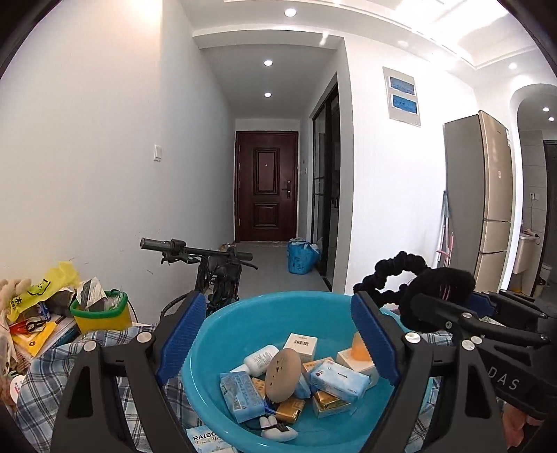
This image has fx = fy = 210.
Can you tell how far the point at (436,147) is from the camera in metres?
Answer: 1.34 m or so.
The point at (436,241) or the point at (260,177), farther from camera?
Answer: The point at (260,177) is deeper.
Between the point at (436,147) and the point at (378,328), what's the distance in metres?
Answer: Approximately 1.97 m.
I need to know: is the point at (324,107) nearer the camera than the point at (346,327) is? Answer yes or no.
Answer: no
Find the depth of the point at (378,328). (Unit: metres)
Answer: About 0.08 m from the camera.
